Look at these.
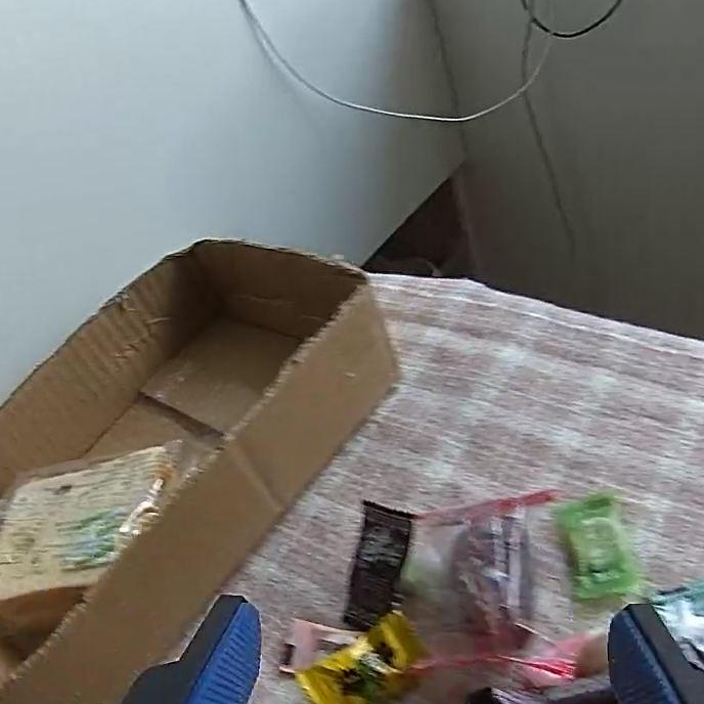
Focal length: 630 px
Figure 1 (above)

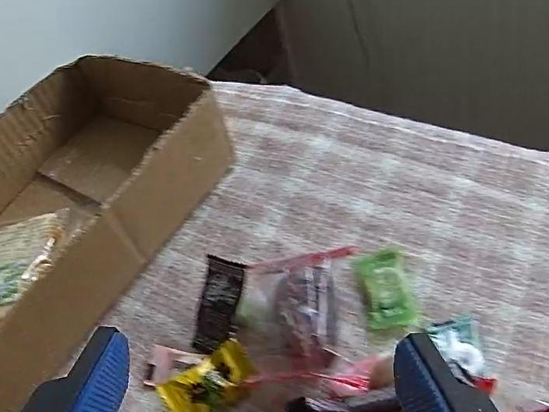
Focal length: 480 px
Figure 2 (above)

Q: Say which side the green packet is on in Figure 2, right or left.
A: Right
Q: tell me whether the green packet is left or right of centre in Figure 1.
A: Right
